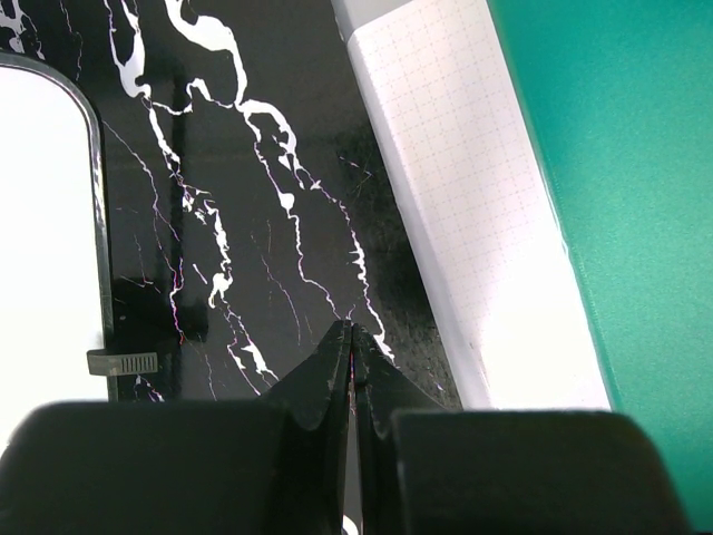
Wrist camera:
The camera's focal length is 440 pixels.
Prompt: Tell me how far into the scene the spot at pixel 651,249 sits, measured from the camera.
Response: Maybe 12.5 cm.

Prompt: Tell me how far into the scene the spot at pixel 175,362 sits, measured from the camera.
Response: Maybe 23.5 cm.

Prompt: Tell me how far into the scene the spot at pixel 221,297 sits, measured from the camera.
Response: Maybe 20.6 cm.

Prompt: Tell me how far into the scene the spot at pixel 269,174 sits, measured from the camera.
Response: Maybe 17.5 cm.

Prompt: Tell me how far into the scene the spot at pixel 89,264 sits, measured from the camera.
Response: Maybe 19.6 cm.

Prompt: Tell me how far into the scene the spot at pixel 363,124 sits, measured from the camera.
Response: Maybe 15.3 cm.

